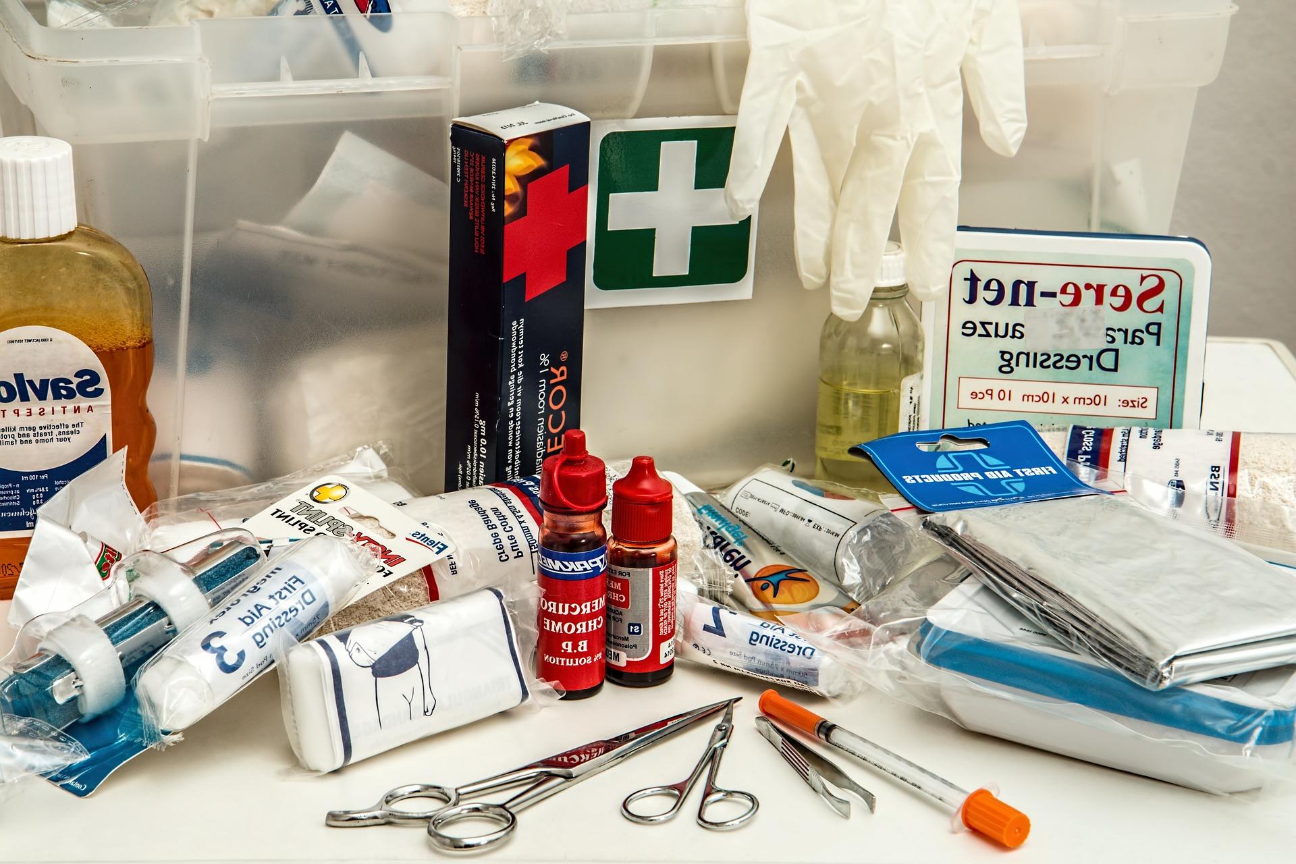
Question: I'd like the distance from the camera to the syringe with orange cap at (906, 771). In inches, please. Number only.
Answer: 27.0

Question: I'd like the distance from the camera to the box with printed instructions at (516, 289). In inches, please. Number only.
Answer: 31.2

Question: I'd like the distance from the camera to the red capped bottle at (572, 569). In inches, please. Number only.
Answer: 27.8

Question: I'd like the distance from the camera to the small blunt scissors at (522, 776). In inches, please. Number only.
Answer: 26.6

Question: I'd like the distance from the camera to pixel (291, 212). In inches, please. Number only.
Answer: 31.4

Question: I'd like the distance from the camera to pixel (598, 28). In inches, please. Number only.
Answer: 31.8

